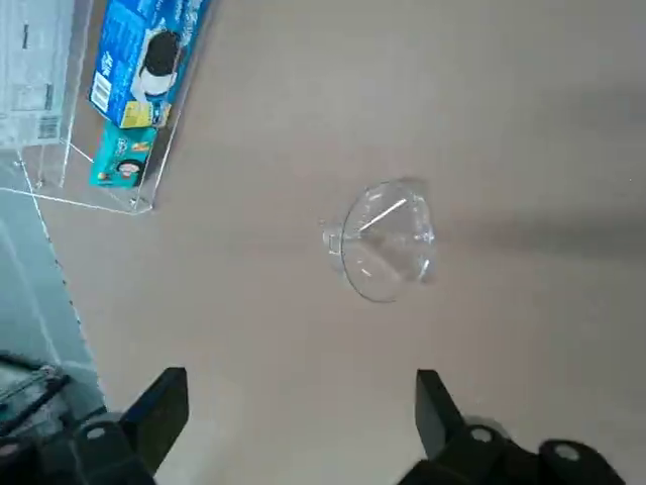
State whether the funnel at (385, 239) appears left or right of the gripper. Right.
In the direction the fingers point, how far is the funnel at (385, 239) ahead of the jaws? 270 millimeters.
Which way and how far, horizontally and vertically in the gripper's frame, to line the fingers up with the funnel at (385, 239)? Right: 68 millimeters and up: 25 millimeters.
